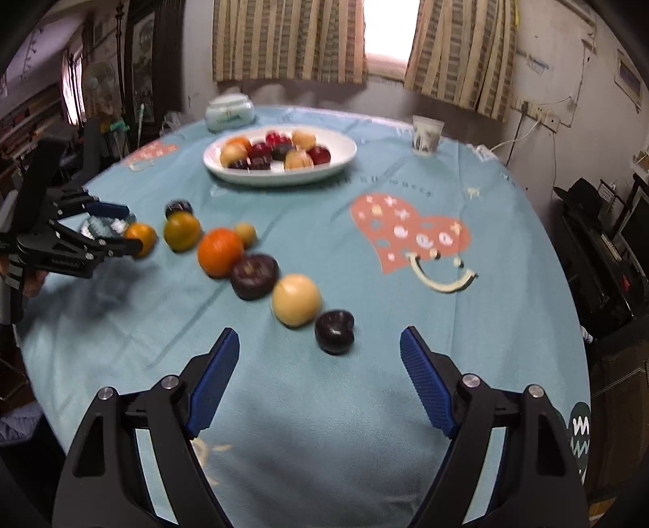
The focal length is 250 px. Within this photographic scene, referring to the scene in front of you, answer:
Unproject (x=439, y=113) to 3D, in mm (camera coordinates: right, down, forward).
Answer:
(536, -689, 893)

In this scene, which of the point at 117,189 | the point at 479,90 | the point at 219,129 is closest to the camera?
the point at 117,189

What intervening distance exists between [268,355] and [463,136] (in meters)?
1.213

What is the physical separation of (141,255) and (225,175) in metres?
0.153

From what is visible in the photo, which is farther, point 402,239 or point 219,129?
point 219,129

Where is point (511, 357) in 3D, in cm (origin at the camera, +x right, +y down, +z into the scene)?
(16.4, 8.0, 15.8)

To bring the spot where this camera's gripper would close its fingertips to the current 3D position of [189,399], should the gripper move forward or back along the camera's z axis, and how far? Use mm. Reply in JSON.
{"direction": "back", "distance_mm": 65}

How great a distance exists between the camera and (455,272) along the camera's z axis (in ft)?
0.766

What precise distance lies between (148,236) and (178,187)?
0.474 ft

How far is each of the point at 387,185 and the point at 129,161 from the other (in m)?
0.575

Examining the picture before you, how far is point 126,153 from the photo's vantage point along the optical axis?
145.4cm

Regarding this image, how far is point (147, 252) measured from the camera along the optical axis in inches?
9.07

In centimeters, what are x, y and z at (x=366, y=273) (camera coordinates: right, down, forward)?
(4.2, 0.7, 23.1)

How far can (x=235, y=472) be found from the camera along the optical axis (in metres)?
0.106

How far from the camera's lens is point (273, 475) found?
0.354 feet

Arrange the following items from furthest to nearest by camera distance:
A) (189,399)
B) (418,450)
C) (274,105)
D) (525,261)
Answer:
(274,105)
(525,261)
(418,450)
(189,399)

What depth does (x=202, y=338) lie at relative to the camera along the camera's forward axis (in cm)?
17.3

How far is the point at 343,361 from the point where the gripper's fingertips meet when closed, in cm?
5.4

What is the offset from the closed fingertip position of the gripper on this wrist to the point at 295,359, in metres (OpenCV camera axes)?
(-0.020, 0.031, 0.040)

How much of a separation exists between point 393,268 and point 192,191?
294 millimetres

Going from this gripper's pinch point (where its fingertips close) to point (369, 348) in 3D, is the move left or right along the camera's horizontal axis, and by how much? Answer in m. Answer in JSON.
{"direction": "right", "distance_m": 0.035}

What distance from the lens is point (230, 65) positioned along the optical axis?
39.01 inches

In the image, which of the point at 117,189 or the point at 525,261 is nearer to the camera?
the point at 525,261

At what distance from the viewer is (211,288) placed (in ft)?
0.683

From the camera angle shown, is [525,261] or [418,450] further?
[525,261]

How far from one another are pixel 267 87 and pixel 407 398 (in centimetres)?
146.9

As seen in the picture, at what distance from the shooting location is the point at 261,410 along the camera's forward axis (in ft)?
0.459
